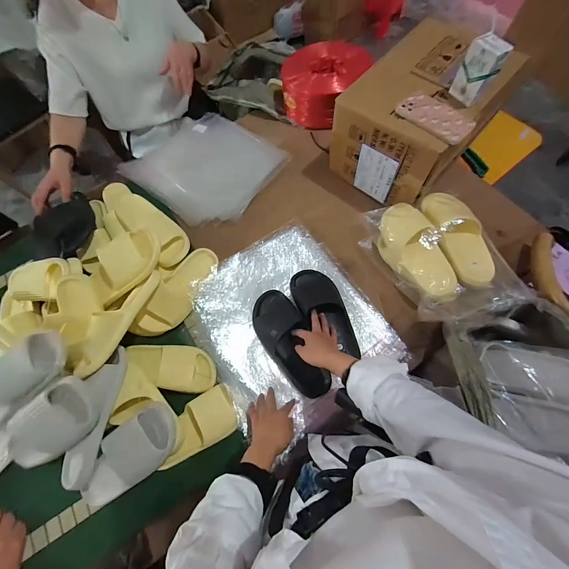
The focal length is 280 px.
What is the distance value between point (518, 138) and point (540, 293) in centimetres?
56.2

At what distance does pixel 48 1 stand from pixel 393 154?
3.230ft

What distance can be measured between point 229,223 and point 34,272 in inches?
18.66

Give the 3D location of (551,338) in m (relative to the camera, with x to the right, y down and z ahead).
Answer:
(0.611, 0.123, 0.647)

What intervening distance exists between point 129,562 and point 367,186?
3.257 feet

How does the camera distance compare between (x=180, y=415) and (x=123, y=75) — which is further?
(x=123, y=75)

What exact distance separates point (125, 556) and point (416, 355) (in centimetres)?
72.6

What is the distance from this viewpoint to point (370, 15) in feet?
5.918

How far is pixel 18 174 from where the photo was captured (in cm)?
151.1

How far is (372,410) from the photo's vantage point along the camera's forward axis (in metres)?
0.417

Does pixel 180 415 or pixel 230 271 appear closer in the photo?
pixel 180 415

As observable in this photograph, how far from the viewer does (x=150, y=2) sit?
33.09 inches

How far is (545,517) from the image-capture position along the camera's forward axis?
184mm

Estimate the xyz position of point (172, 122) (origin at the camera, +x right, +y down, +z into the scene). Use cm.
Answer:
(-40.4, -58.6, 102.1)

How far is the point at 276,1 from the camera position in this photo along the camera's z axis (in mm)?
1669

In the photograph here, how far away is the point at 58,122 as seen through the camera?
84.3cm

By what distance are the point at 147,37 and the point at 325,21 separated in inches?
54.71

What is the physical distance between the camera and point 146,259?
0.656 meters

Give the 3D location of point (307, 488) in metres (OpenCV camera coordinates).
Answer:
(0.031, 0.279, 0.387)

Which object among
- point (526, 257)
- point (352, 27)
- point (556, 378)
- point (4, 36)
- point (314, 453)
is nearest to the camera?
point (314, 453)

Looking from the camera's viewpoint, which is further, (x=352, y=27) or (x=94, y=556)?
(x=352, y=27)

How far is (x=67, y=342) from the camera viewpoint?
2.073ft

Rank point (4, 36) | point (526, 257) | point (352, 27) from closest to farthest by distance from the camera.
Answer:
point (526, 257) → point (4, 36) → point (352, 27)
